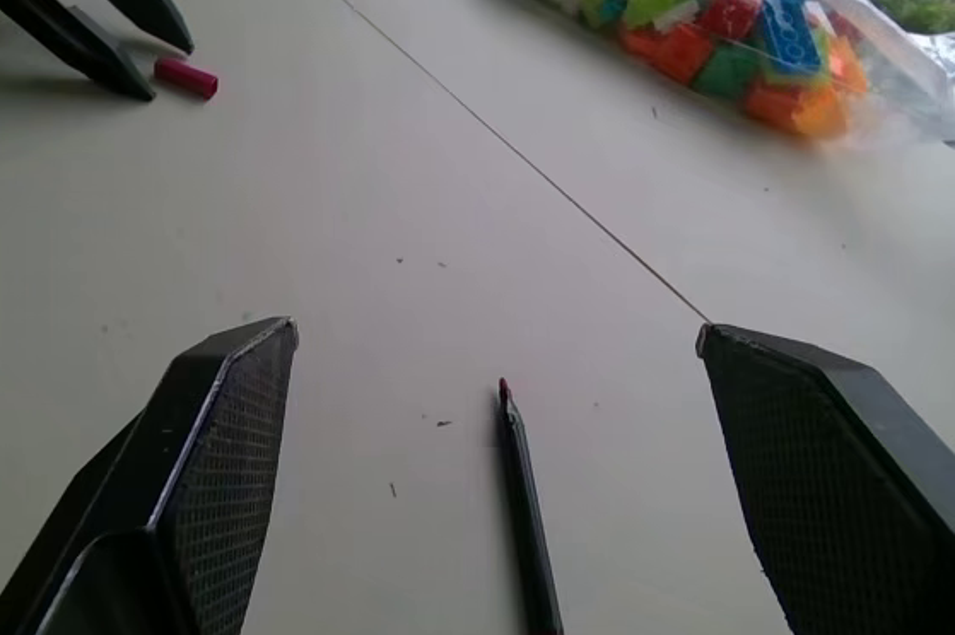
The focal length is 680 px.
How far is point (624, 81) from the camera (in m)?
0.51
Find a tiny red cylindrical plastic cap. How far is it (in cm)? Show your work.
Position in the image: (197, 81)
Opposite edges: (155, 64), (215, 89)
Size in the image = √((215 − 155)² + (89 − 64)²) = 65 px
Actual size ≈ 3.5 cm
Depth = focal length × actual size ÷ size in the image = 680 × 3.5 ÷ 65 = 36.6 cm
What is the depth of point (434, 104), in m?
0.42
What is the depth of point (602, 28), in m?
0.55
